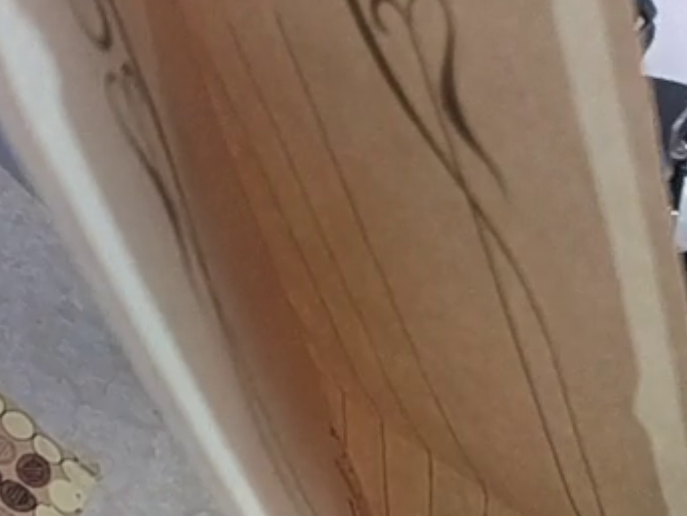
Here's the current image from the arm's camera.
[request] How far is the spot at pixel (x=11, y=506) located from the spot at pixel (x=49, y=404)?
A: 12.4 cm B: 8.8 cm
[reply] A
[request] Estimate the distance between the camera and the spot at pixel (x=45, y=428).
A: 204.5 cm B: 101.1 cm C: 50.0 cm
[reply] C
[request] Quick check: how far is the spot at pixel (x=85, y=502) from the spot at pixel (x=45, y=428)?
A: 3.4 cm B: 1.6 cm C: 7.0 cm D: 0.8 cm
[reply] C
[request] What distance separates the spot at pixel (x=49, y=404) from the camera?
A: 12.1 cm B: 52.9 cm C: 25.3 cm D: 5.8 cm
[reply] B
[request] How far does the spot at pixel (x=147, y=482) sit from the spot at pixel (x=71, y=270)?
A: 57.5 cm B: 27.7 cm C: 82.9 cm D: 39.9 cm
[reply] B
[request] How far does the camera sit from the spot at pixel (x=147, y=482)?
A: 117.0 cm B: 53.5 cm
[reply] B
